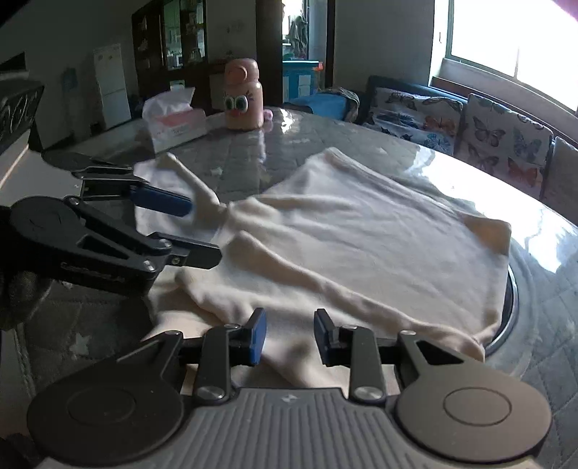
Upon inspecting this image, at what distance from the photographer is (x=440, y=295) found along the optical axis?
20.3 cm

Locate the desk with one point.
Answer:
(549,354)

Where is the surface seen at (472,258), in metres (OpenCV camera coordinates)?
(0.195, 0.009, 0.237)

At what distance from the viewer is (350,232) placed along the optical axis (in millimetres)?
263

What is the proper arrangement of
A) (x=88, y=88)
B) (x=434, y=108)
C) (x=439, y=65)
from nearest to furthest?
(x=434, y=108) → (x=439, y=65) → (x=88, y=88)

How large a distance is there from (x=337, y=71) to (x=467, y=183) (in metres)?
1.950

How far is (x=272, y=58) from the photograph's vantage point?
221.0 centimetres

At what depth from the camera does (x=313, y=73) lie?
306.7 cm

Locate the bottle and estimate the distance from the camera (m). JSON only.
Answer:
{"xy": [242, 97], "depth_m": 0.457}

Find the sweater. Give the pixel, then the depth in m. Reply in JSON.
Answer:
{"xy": [361, 245], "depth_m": 0.249}

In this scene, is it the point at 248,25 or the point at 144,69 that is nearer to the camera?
the point at 248,25

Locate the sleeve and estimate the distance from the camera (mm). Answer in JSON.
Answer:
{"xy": [191, 180], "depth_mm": 330}

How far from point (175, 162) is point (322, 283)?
0.306 m

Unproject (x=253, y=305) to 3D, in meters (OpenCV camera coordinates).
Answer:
(-0.024, 0.037, 0.178)

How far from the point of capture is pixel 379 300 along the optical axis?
0.202 metres

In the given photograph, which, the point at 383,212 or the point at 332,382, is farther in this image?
the point at 383,212

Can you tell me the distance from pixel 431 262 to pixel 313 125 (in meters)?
0.431

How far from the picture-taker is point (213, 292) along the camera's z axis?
7.32 inches

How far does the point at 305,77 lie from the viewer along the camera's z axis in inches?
118.18

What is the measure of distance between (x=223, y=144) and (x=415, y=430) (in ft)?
1.630

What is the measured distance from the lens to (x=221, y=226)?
9.73 inches
